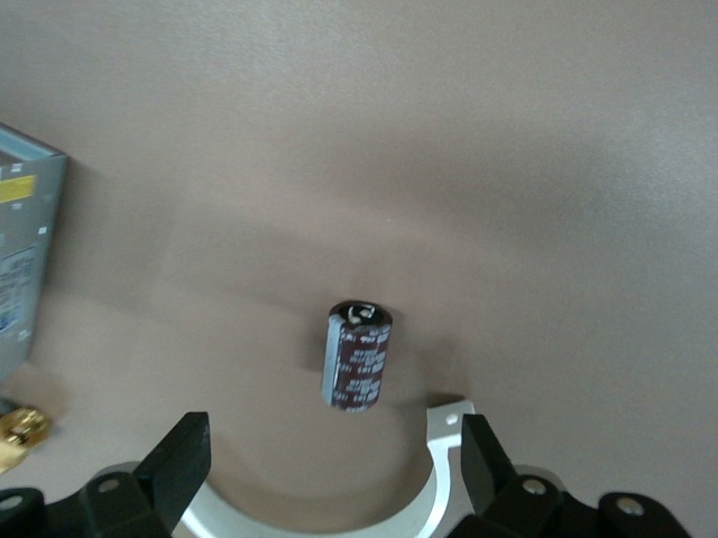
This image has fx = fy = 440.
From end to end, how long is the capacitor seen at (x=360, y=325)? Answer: 53 millimetres.
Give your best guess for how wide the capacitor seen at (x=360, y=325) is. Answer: 27 millimetres.
